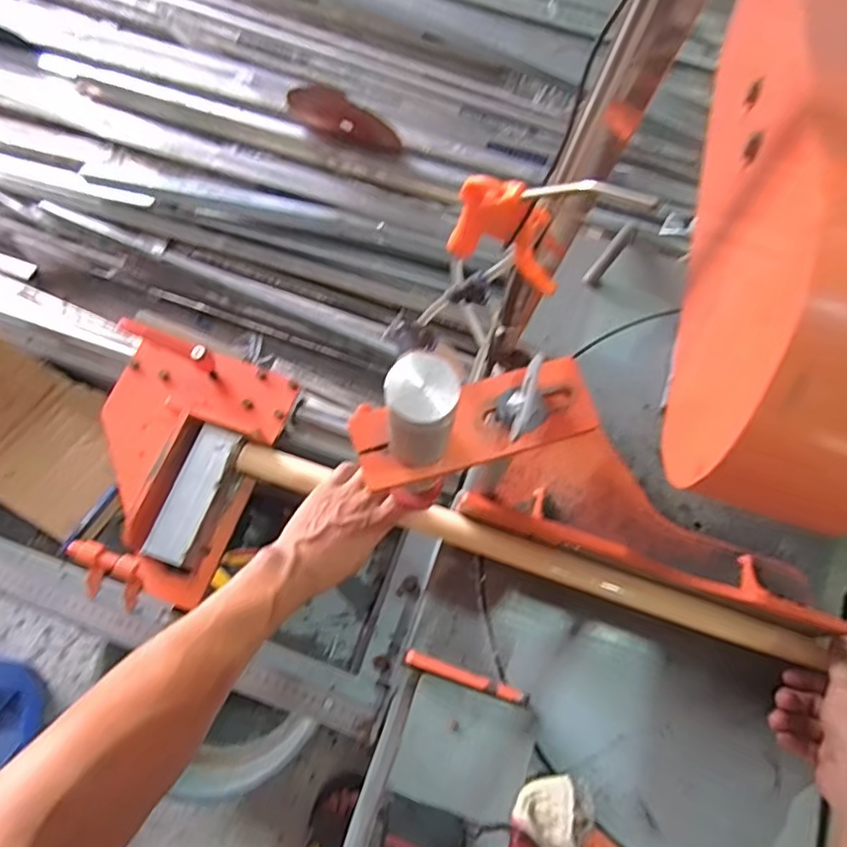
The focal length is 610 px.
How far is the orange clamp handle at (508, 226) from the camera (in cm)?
41.0
